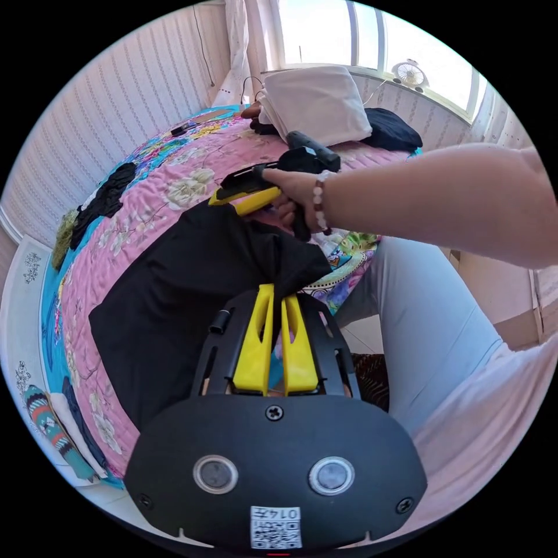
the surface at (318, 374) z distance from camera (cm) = 6.4
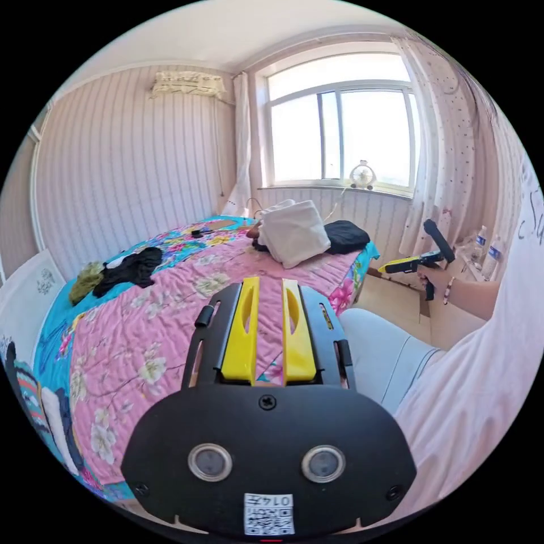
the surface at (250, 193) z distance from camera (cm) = 245.0
